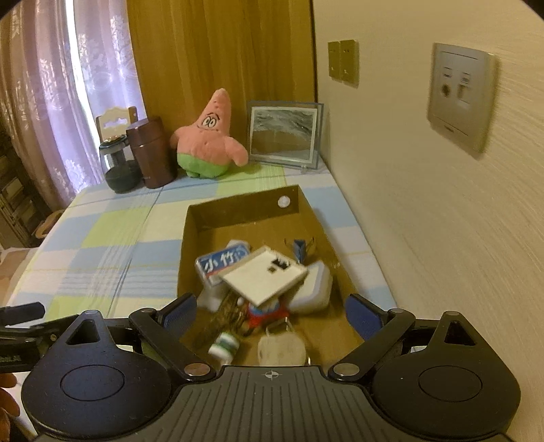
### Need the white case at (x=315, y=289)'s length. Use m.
0.067 m

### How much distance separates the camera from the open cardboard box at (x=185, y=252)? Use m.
0.371 m

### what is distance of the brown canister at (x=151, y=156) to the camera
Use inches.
24.2 in

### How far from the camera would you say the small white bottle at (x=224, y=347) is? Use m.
0.275 m

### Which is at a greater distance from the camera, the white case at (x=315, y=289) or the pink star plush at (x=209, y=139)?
the pink star plush

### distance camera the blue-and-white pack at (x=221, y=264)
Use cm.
35.6 cm

